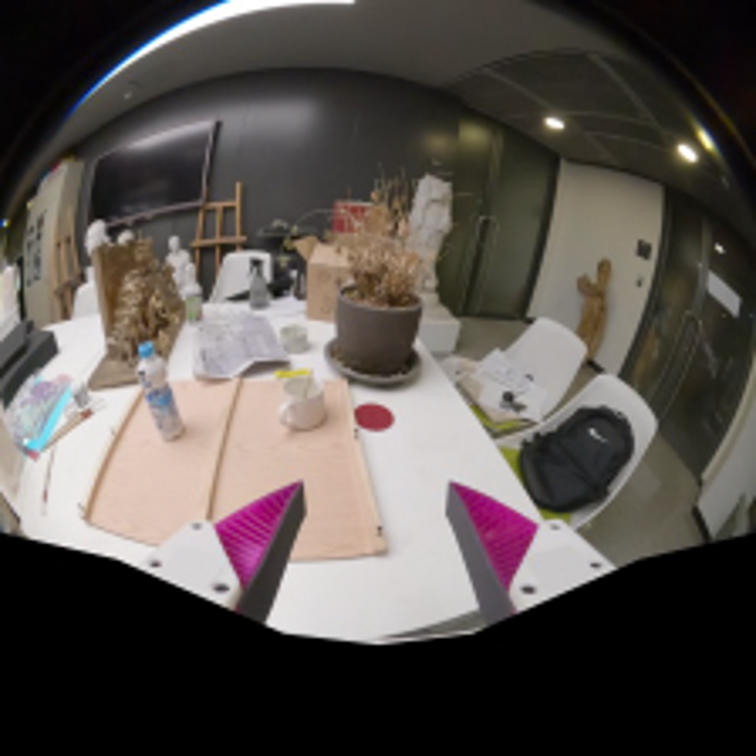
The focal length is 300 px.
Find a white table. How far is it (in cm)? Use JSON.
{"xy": [420, 501], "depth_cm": 48.1}
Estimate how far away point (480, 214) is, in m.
2.88
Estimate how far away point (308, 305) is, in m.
1.04
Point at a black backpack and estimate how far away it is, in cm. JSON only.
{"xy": [575, 460], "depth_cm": 78.9}
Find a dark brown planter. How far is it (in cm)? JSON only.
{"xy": [379, 332], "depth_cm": 68.7}
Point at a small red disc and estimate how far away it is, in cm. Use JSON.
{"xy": [372, 416], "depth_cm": 65.5}
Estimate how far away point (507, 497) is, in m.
0.50
